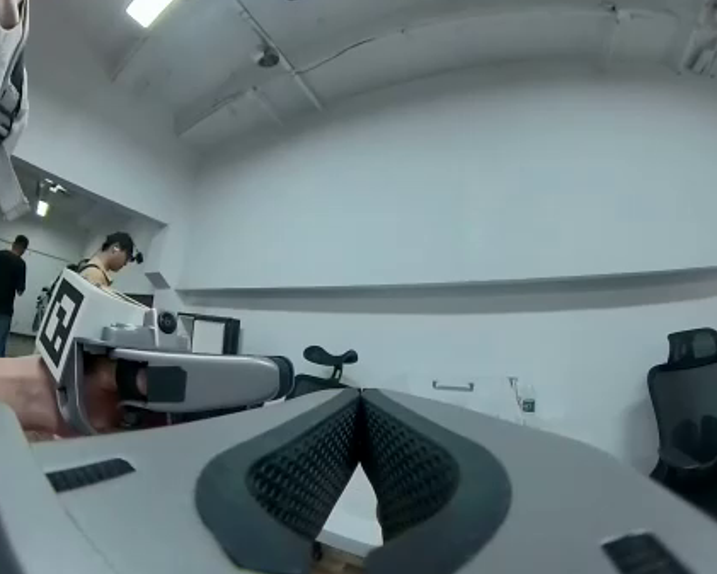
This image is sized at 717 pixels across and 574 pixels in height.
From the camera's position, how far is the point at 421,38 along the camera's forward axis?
1.287 meters

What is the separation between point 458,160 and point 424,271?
0.707 meters

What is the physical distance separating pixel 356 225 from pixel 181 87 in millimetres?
2361

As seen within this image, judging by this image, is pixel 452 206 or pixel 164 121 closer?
pixel 452 206

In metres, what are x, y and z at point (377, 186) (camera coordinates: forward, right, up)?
(1.561, 0.118, 0.640)

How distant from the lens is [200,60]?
1558 mm

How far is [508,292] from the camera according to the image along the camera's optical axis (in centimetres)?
127.0

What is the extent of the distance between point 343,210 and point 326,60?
108.9 cm

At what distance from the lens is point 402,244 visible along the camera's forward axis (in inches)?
56.07

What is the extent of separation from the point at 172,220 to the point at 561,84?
3.607 m

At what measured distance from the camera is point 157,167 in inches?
83.53

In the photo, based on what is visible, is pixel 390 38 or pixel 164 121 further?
pixel 164 121

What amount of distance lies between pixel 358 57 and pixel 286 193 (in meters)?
1.180

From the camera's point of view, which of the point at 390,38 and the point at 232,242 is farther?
the point at 232,242

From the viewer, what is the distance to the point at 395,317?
1.519 m

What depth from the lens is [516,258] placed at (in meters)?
1.151

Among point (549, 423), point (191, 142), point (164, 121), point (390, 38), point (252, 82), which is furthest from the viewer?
point (191, 142)

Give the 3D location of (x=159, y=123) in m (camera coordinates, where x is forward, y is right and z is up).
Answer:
(2.027, -2.136, 1.699)

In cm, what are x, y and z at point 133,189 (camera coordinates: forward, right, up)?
(192.0, -217.5, 89.9)

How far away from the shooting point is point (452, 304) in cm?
139.2

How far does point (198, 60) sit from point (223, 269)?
6.237 ft

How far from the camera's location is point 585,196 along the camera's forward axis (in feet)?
3.383

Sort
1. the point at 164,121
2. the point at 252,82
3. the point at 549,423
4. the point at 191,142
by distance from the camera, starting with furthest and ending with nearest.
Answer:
the point at 191,142 > the point at 164,121 > the point at 252,82 > the point at 549,423
